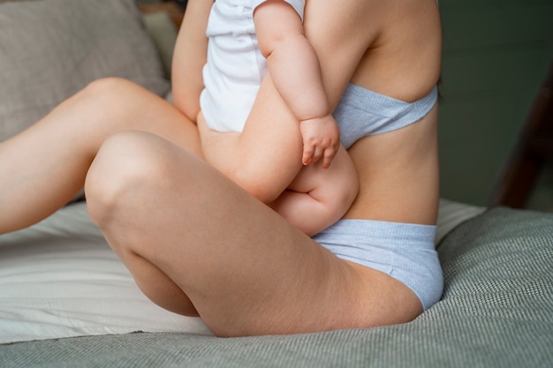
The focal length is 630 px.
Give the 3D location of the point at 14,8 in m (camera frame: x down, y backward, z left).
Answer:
(-0.48, -1.74, 0.72)

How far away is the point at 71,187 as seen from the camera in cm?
118

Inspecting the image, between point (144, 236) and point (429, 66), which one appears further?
point (429, 66)

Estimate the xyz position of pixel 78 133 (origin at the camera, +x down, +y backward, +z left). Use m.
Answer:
(-0.09, -1.16, 0.36)

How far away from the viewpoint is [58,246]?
1.30 meters

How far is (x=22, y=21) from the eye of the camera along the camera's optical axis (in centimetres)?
170

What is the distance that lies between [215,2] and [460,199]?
2.48m

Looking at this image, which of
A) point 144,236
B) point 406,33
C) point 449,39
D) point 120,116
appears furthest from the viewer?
point 449,39

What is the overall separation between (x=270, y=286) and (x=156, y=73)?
1.14 m

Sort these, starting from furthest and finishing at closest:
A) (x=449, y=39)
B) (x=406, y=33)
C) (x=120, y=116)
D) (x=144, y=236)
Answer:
1. (x=449, y=39)
2. (x=120, y=116)
3. (x=406, y=33)
4. (x=144, y=236)

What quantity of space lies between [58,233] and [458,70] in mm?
2325

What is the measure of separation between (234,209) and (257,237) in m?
0.05

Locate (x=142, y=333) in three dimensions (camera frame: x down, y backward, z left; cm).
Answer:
(23, -98, 21)

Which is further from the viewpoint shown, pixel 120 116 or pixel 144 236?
pixel 120 116

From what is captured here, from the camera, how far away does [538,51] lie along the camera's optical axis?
3279mm

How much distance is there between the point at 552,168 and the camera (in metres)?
3.40

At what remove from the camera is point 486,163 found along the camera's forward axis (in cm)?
332

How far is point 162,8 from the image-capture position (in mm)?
2312

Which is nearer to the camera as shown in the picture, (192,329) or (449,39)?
(192,329)

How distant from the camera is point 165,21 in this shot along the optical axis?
2.15 m

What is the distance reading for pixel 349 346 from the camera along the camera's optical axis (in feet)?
2.66

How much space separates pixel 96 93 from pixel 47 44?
1.93 ft

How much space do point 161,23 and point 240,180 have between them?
1329 millimetres
